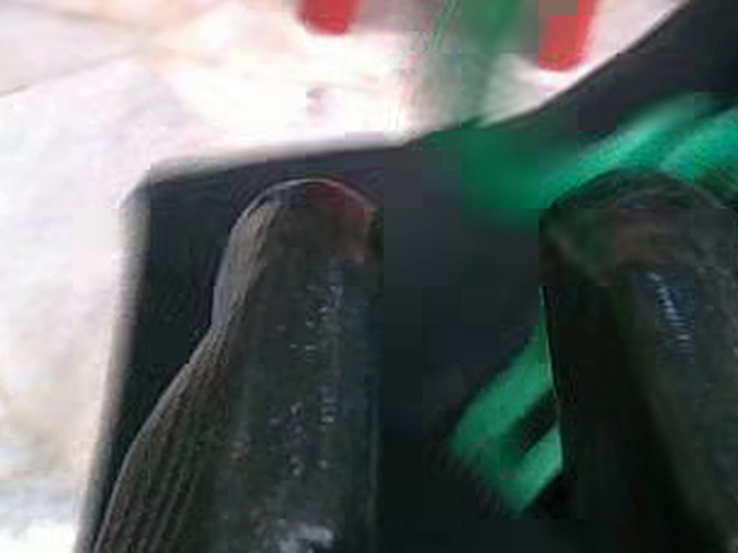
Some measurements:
**Is it the case that the surface at (25, 328) is closer to the camera than the surface at (702, 384)?**
Nope

**Quick one: depth of the surface at (637, 221)?**
Approx. 8 centimeters

**closest to cam between the surface at (1, 231) and the surface at (637, 374)?**
The surface at (637, 374)

**What's the camera depth reading for the surface at (297, 365)?**
Approx. 7 centimeters

**Tell me how far into the scene the surface at (299, 238) sits, measured from the camera.**
Approx. 8 centimeters

**Tell me the distance between the surface at (25, 328) and the surface at (1, 231).**
Approx. 10 centimeters

**how far between the surface at (299, 238) and the surface at (702, 384)**
Approx. 3 centimeters

**how far apart the surface at (637, 374) and the surface at (637, 221)**
Approx. 2 centimeters

